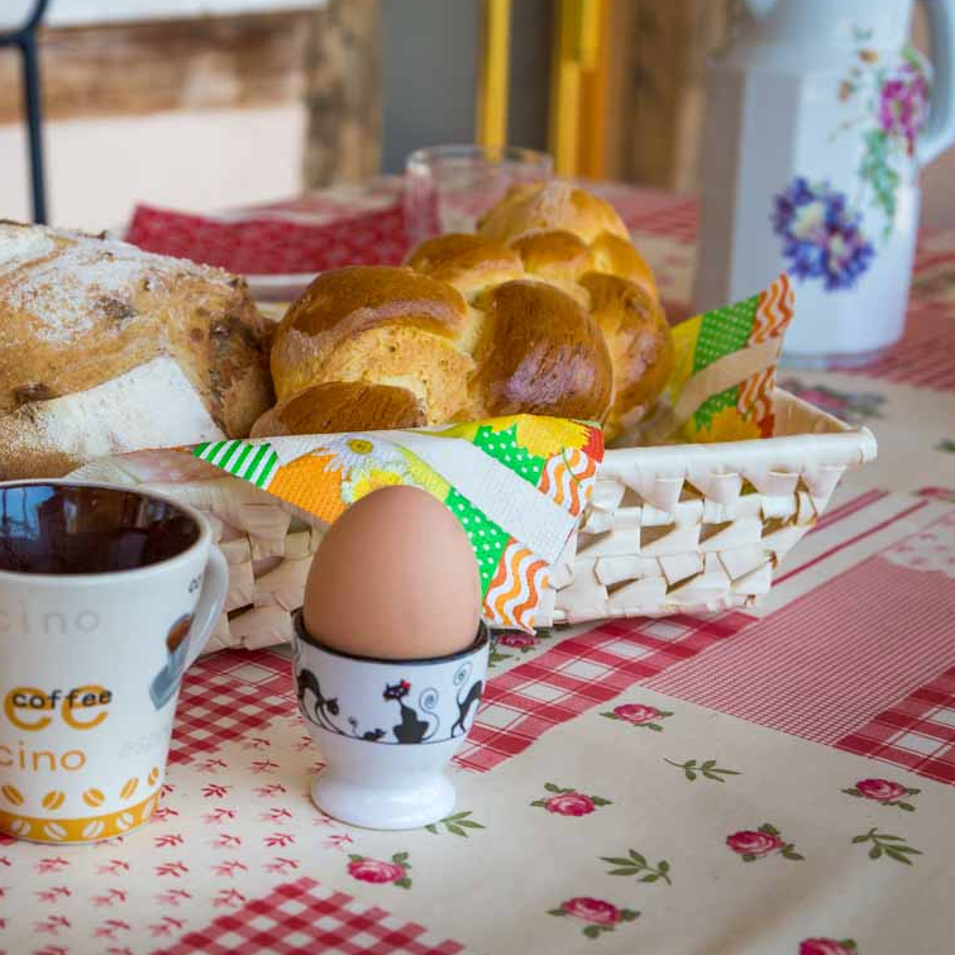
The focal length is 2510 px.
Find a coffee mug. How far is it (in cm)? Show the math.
Location: (63, 644)
Endpoints: (53, 481), (70, 840)
Apparent size = √((70 − 53)² + (840 − 481)²) = 359 px
Physical size ≈ 10.8 cm
Distance = focal length × physical size / apparent size = 2510 × 10.8 / 359 = 75.5 cm
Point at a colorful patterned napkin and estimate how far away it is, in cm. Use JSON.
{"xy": [344, 467], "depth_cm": 82.4}
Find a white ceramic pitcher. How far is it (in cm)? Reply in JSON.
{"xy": [825, 134], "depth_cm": 119.4}
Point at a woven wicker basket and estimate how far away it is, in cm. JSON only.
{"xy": [617, 543], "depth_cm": 87.1}
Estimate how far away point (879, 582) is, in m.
0.949
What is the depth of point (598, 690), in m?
0.858
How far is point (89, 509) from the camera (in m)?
0.775
